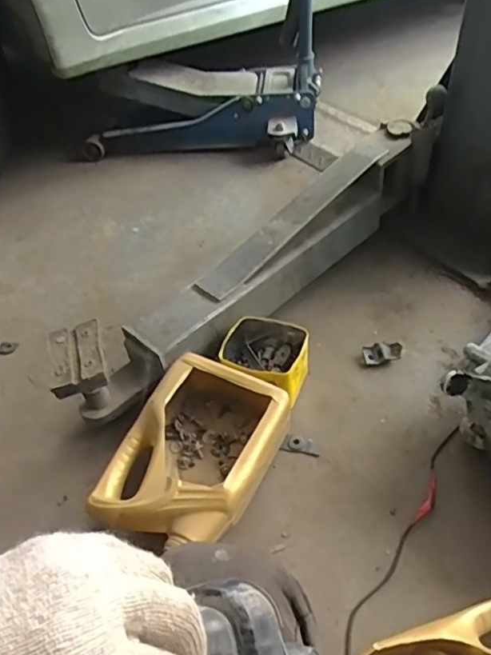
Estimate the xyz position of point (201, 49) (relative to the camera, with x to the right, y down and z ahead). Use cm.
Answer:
(-12.4, -77.7, 154.1)

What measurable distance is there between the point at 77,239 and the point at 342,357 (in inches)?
28.78

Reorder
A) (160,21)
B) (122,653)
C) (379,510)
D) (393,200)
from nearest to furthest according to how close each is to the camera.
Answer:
(122,653)
(379,510)
(393,200)
(160,21)

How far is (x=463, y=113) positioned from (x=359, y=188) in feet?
0.854

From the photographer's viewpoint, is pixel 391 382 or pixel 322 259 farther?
pixel 322 259

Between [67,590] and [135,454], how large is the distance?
0.634 metres

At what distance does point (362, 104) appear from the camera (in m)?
1.736

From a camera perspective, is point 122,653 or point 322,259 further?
point 322,259

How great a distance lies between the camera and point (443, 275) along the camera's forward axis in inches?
44.94

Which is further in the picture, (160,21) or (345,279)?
(160,21)

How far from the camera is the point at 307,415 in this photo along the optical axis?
90.2 cm

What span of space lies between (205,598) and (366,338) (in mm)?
813

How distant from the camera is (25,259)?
4.294 feet

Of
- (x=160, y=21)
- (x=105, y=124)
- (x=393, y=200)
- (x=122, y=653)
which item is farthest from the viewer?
(x=105, y=124)

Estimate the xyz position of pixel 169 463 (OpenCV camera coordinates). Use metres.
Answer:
(-0.122, 0.219, 0.860)

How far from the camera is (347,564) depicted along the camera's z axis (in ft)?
2.395

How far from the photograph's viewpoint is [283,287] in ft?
3.397

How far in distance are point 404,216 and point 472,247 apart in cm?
16.5

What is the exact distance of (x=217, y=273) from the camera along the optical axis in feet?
3.151

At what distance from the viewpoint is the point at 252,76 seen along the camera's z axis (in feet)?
5.104

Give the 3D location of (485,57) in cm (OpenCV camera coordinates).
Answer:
(44.6, -50.1, 102.2)

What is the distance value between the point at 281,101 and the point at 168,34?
341 mm

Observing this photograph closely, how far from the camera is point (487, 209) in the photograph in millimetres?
1097
